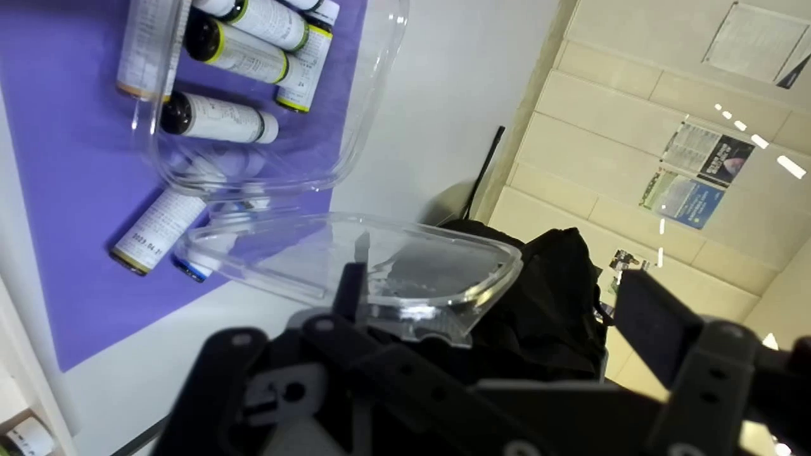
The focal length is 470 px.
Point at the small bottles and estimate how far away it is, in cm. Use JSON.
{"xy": [229, 120], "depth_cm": 27.5}
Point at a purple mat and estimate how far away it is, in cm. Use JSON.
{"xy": [70, 209], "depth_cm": 24.4}
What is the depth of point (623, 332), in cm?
15.4
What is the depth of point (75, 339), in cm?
28.5
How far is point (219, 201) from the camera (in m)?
0.31
